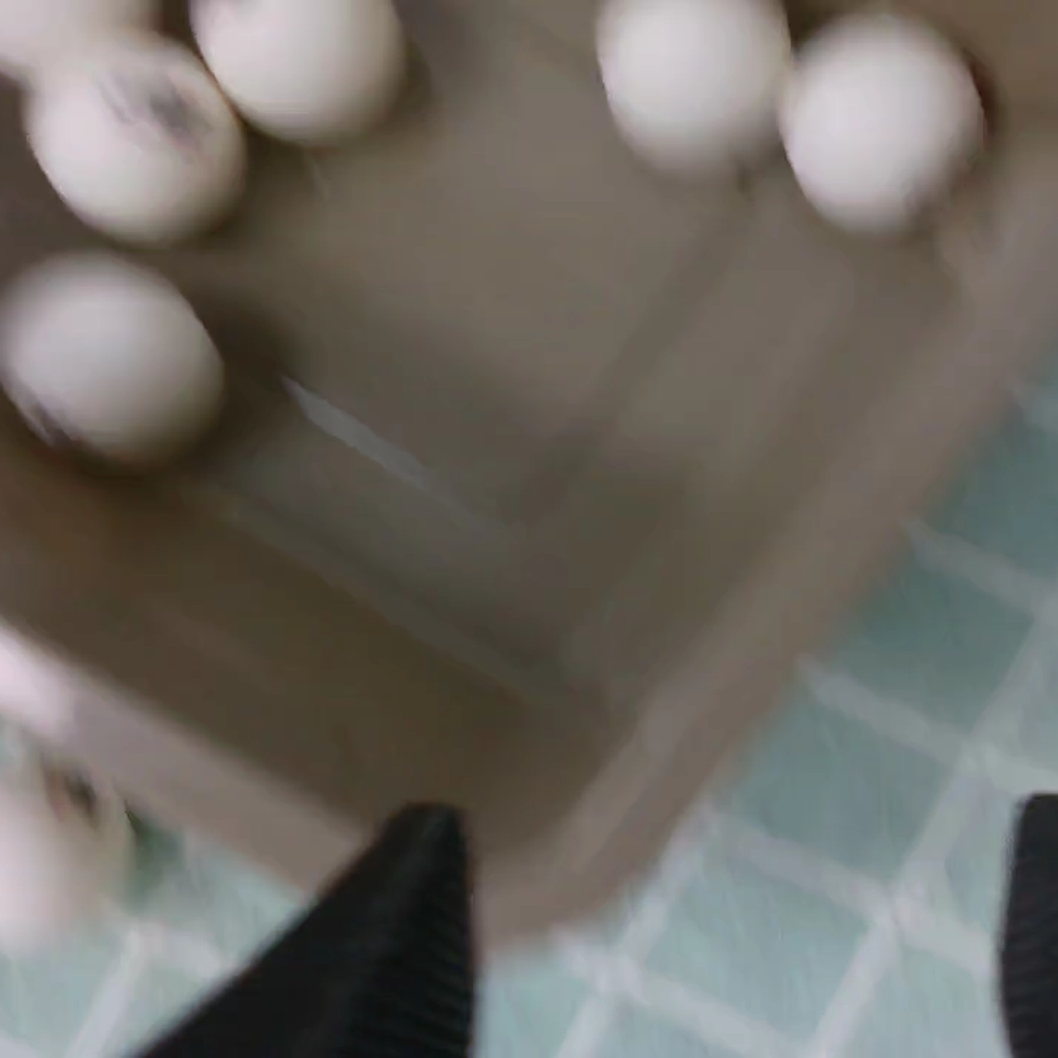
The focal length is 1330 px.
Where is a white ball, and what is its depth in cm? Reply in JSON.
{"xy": [691, 53], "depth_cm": 26.6}
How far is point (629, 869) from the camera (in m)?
0.21
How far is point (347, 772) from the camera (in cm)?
22.0
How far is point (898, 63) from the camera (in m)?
0.27
